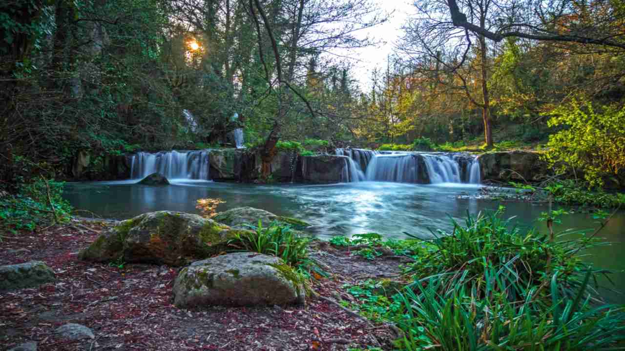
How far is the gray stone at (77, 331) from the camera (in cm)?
227.5
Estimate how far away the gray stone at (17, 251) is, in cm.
419.1
